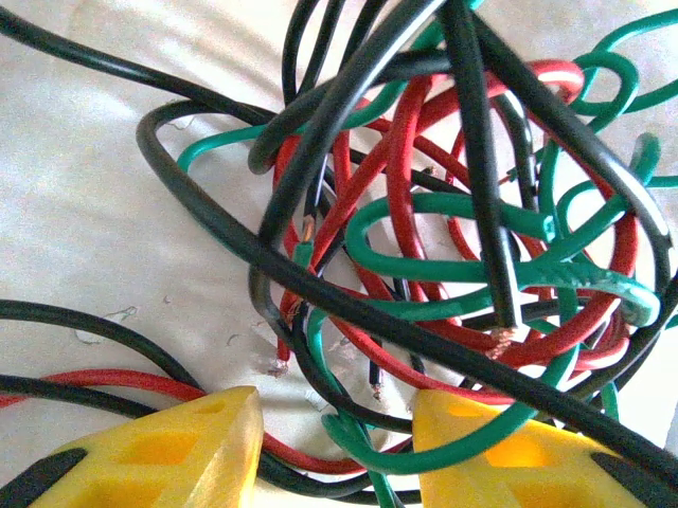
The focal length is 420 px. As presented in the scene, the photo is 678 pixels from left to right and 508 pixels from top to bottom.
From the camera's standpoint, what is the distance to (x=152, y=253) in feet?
0.30

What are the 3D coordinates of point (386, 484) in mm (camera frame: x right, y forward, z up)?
(12, 94, -52)

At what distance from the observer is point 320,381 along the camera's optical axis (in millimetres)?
94

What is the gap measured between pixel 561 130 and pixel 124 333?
8.8 centimetres

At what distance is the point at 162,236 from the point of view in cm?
9.4

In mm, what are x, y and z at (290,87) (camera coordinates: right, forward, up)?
(-10, 105, 43)

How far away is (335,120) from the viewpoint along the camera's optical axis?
52 mm

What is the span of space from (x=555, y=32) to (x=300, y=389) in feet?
0.56

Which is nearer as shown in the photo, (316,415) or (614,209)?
(614,209)

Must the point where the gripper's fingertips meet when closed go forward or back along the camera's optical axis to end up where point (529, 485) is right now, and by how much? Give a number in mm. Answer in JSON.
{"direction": "back", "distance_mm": 35}

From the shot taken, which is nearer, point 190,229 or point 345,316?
point 345,316

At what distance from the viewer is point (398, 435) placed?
0.12 metres

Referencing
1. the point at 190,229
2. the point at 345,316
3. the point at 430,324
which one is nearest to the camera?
the point at 345,316

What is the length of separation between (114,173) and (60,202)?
1.2 centimetres

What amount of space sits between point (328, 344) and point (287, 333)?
19 millimetres

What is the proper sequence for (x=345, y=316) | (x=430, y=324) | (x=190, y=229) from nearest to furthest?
1. (x=345, y=316)
2. (x=430, y=324)
3. (x=190, y=229)

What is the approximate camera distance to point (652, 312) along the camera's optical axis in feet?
0.22

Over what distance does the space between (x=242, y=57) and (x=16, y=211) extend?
0.06 metres

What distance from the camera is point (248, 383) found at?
0.10 m

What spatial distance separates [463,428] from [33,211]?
93mm

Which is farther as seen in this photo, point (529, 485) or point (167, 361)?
point (167, 361)

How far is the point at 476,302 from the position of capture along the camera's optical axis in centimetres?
6.6

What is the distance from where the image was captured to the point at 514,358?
0.219 ft

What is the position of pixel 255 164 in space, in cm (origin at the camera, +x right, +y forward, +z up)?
(-1.5, 8.2, 1.8)

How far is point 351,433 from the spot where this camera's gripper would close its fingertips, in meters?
0.007

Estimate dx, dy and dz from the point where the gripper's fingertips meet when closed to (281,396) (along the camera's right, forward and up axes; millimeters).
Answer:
(-13, 9, 0)

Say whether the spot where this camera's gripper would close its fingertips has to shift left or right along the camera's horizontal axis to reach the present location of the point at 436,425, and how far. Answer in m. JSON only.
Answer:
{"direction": "right", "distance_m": 0.018}
